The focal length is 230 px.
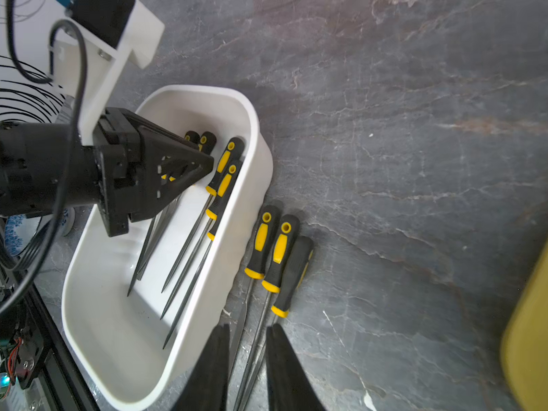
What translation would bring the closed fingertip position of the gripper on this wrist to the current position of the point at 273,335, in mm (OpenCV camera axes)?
(10, -5, -8)

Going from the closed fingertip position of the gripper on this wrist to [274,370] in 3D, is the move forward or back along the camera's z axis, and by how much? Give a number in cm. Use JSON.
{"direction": "back", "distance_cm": 2.3}

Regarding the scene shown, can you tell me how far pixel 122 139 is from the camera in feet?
0.467

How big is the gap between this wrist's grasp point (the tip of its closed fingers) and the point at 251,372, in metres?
0.125

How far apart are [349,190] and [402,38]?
132mm

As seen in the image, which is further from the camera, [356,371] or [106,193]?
[356,371]

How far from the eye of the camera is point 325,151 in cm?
21.3

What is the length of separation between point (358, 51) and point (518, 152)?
140 millimetres

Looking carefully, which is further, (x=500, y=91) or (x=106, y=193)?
(x=500, y=91)

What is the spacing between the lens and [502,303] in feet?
0.500

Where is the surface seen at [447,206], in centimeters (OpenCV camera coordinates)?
(11.7, 0.1, 17.3)

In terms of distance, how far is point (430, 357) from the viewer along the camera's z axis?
157 mm

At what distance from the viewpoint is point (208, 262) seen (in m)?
0.152

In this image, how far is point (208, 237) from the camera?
0.766 feet

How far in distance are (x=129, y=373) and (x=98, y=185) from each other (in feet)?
0.473

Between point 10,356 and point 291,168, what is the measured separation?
0.467 metres

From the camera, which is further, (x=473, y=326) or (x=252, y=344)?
(x=252, y=344)

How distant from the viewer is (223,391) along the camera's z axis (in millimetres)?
72

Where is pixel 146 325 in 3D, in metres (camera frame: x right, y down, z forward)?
(-0.135, 0.117, 0.226)

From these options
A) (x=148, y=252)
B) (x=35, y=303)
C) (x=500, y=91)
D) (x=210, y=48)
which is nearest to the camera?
(x=500, y=91)

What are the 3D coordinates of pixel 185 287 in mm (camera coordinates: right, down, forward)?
(-93, 80, 230)

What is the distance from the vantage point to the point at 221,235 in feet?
0.504

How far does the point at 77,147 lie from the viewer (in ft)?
0.446

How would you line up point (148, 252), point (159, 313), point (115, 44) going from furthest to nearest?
point (148, 252) > point (159, 313) > point (115, 44)

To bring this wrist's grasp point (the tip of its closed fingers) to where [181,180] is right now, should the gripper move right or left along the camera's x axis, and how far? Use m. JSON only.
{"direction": "left", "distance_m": 0.074}

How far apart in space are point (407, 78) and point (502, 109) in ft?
0.210

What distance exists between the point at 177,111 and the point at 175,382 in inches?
10.20
